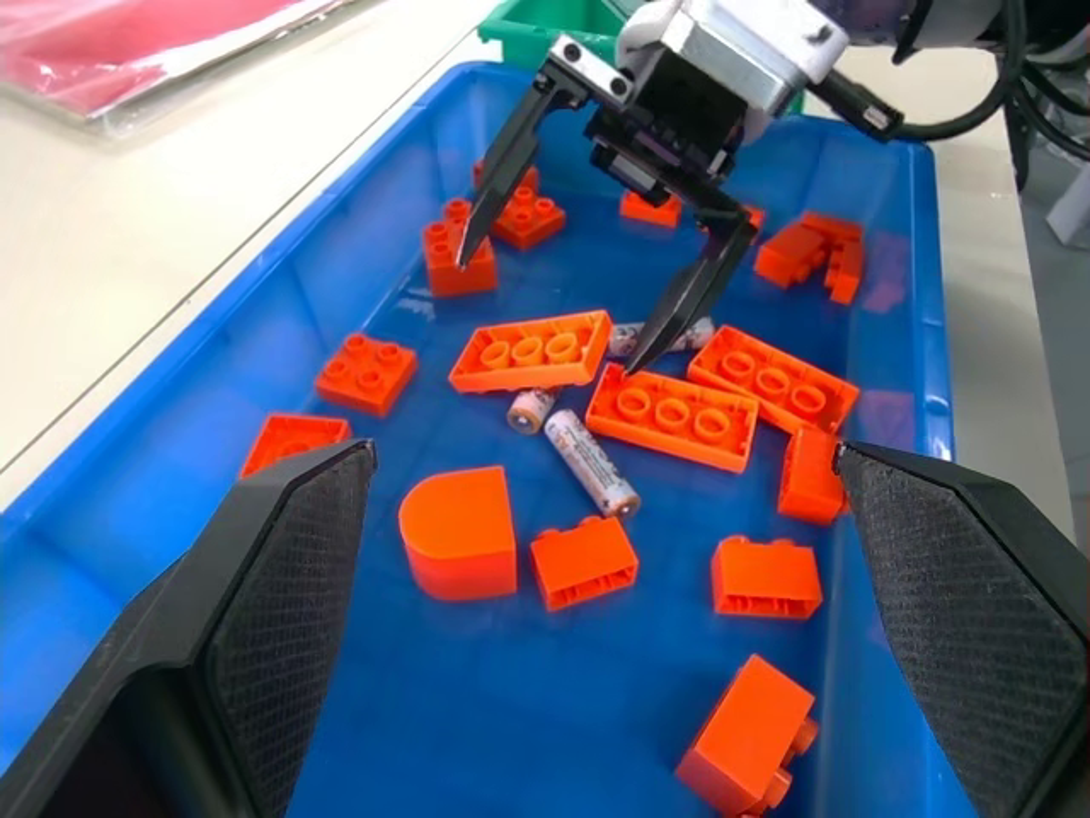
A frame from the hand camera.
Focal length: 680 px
**Question:** Horizontally in the photo, is the path from the slim grey battery to the orange brick at pixel x=368, y=374 to the right or to the left?
**Answer:** Left.

**Question:** Is the orange brick at pixel x=368, y=374 broader than 2 cm? True or false?
**Answer:** True.

